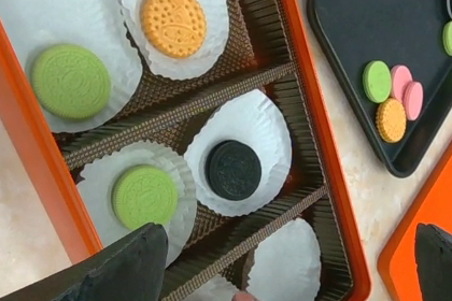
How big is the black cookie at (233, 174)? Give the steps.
Actual span ≈ 4.5 cm
Edge pixels: (233, 141), (233, 200)
Span in pixels = 200 − 141 = 59 px
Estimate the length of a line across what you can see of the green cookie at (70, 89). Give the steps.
Actual span ≈ 4.4 cm
Edge pixels: (70, 44), (70, 119)
Span in pixels = 119 − 44 = 75 px
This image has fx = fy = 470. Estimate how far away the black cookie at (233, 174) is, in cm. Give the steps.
Distance = focal length × actual span ÷ span in pixels = 470 × 4.5 ÷ 59 = 35.8 cm
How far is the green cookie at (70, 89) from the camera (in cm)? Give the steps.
Distance = focal length × actual span ÷ span in pixels = 470 × 4.4 ÷ 75 = 27.6 cm
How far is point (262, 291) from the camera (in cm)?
37.5
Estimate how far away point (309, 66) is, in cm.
35.7
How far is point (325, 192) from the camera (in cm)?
38.7
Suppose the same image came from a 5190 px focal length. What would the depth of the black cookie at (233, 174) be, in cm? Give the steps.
Distance = focal length × actual span ÷ span in pixels = 5190 × 4.5 ÷ 59 = 395.8 cm
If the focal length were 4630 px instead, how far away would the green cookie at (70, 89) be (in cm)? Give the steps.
Distance = focal length × actual span ÷ span in pixels = 4630 × 4.4 ÷ 75 = 271.6 cm
